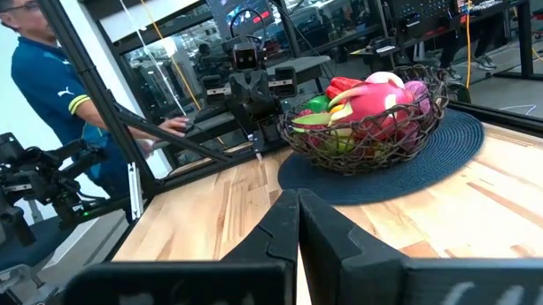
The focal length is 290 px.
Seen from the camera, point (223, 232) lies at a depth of 0.48 metres.
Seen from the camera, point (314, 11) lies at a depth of 3.57 metres.
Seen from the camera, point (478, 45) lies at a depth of 2.85 metres.
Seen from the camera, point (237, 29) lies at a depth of 1.26 metres.
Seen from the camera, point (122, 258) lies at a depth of 0.52 metres.
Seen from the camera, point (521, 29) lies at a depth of 2.57 metres.
